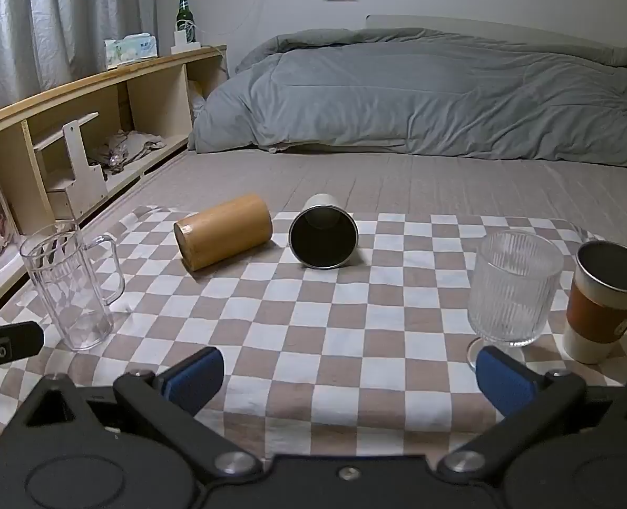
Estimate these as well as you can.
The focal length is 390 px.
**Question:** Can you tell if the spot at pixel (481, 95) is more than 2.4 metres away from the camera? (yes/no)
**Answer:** no

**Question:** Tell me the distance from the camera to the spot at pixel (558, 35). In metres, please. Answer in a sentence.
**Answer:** The depth of the spot at pixel (558, 35) is 1.105 metres.

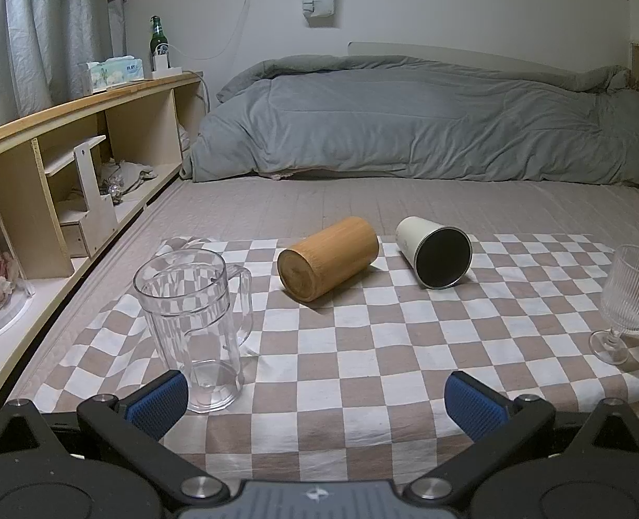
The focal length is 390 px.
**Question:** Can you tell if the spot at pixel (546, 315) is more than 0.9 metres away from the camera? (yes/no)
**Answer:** no

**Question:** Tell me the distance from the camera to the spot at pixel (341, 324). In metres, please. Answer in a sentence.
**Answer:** The depth of the spot at pixel (341, 324) is 0.433 metres.

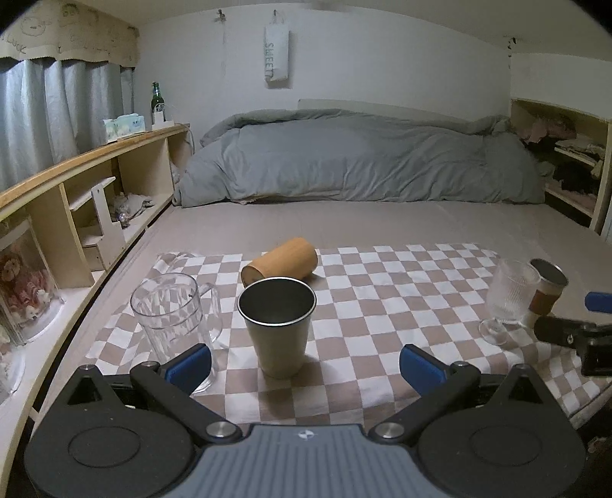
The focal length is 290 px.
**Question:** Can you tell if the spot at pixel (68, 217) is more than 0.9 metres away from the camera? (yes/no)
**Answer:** no

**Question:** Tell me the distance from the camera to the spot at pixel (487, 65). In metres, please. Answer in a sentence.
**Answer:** The depth of the spot at pixel (487, 65) is 1.118 metres.

